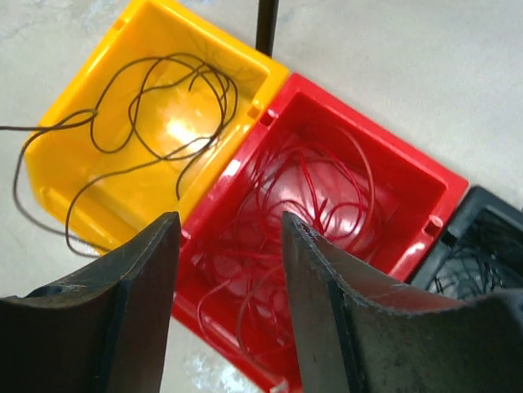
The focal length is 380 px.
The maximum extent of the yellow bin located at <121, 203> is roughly 17.3 cm.
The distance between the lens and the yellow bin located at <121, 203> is 31.4 cm.
